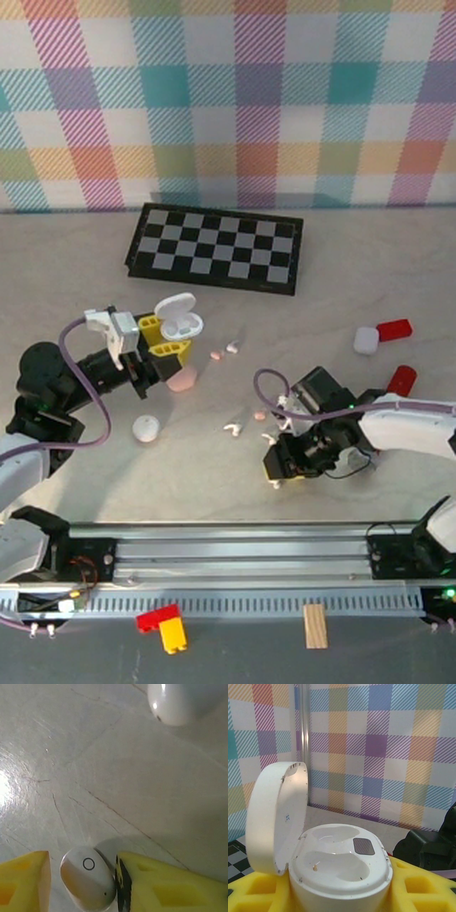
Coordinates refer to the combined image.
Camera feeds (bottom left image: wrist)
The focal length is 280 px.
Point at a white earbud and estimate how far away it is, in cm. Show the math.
Position in the image: (88, 878)
Edge pixels: (72, 848), (103, 910)
Span in pixels = √((103 − 72)² + (910 − 848)²) = 69 px
Actual span ≈ 2.2 cm
Distance from the camera = focal length × actual span ÷ span in pixels = 280 × 2.2 ÷ 69 = 8.9 cm
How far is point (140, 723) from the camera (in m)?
0.07
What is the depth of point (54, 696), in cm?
8.4
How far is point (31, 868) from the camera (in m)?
0.08
